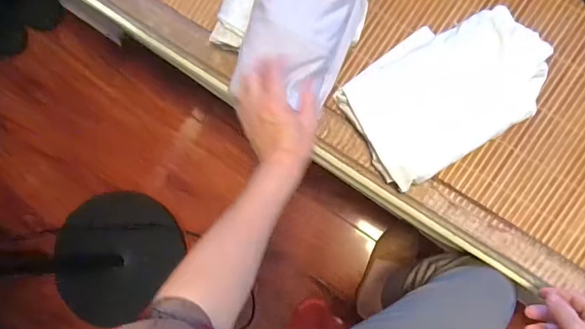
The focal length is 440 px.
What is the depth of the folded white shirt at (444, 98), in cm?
57.4
